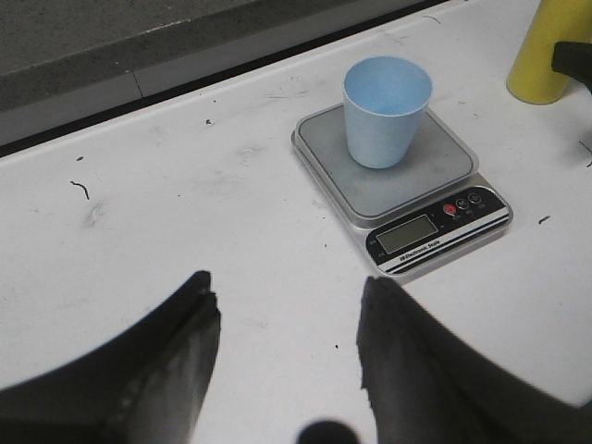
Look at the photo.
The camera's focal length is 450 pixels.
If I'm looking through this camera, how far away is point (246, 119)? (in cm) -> 53.8 centimeters.
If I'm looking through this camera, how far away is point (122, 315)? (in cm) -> 40.0 centimeters.
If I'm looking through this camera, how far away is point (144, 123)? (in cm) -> 53.9 centimeters.
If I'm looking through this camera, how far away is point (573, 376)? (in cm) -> 35.7 centimeters.
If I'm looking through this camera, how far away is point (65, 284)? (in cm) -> 42.0 centimeters.
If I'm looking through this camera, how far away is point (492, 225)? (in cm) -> 41.8 centimeters.
